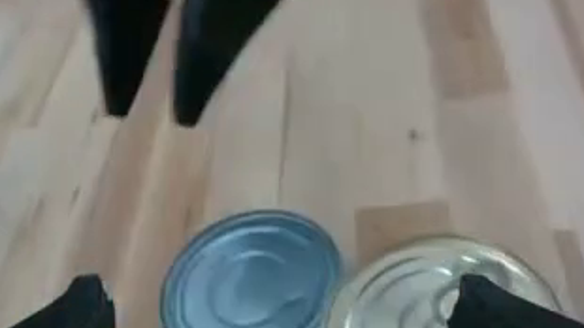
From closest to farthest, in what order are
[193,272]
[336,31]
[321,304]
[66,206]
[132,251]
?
1. [321,304]
2. [193,272]
3. [132,251]
4. [66,206]
5. [336,31]

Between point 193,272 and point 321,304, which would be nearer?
point 321,304

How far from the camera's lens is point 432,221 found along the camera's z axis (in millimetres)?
316

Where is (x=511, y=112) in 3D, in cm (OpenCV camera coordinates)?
(12.0, -2.8, 35.6)

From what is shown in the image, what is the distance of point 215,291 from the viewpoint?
275 millimetres

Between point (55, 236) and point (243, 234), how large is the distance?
14.4cm

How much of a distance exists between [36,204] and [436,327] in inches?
10.95

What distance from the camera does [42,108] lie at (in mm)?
471

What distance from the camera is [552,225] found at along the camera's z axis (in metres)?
0.30

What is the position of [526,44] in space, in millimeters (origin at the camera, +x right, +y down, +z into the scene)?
(141, -72, 393)

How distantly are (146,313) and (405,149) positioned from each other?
170 mm

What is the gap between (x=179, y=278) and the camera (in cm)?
28.4

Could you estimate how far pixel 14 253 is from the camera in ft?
1.20

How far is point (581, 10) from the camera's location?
0.40 m

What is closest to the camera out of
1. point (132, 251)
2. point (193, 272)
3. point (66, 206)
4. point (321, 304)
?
point (321, 304)

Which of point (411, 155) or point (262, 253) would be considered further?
point (411, 155)

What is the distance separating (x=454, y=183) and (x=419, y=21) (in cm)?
14.9

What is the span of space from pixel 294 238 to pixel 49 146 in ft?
0.78

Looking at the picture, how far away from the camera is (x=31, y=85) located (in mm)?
500

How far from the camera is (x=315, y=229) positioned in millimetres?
286

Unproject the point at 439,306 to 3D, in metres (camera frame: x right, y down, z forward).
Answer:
(0.056, 0.055, 0.237)

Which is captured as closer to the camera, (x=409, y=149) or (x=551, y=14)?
(x=409, y=149)
